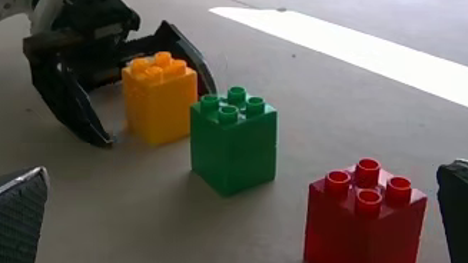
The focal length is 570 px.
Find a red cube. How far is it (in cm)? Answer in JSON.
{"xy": [365, 213], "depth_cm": 19.5}
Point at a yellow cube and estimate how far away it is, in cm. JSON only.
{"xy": [158, 85], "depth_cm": 30.4}
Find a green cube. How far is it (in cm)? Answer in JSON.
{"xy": [235, 127], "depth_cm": 26.0}
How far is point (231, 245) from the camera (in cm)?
23.9
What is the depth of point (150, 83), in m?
0.303
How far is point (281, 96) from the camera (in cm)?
36.5
